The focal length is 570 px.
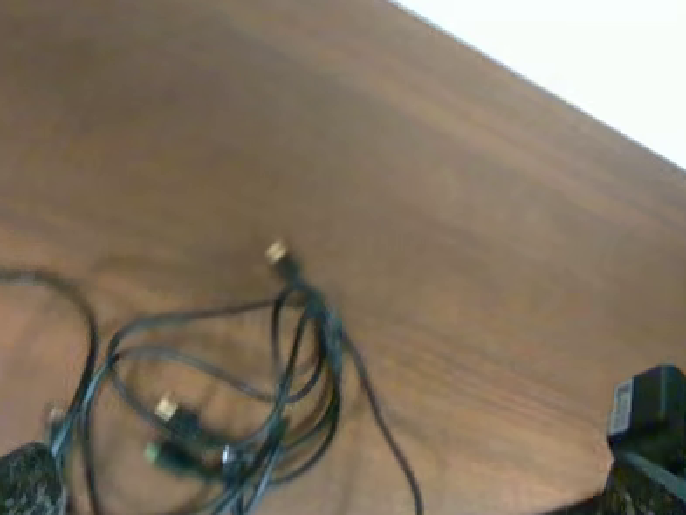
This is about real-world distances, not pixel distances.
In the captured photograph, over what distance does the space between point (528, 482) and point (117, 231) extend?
0.428m

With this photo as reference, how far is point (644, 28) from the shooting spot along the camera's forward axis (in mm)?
630

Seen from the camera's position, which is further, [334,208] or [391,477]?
[334,208]

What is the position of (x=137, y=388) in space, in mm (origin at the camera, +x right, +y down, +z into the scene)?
(-152, 96, 412)

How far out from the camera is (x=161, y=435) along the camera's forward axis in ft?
1.339

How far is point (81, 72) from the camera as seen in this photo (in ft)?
1.562

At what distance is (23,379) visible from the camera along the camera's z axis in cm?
38.4

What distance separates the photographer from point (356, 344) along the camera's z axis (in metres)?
0.498

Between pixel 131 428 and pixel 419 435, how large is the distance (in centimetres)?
24.0

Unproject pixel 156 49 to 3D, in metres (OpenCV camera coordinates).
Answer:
(-0.167, -0.185, 0.513)

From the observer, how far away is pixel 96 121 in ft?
1.535

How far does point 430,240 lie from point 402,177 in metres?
0.071

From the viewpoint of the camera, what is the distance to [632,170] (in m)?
0.745

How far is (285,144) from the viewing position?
1.759 feet

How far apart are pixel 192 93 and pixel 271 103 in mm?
74

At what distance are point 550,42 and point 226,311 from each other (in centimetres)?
49.6

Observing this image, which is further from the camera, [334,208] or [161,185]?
[334,208]

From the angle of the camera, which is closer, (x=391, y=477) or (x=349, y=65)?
(x=391, y=477)

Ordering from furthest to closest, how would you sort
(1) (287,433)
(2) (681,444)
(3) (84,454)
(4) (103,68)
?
(4) (103,68), (1) (287,433), (3) (84,454), (2) (681,444)

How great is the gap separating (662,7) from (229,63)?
1.496ft

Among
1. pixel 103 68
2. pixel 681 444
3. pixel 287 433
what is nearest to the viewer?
pixel 681 444

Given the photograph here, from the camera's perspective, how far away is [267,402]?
44.8cm

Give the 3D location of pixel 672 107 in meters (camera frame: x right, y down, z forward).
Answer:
(0.414, -0.188, 0.714)
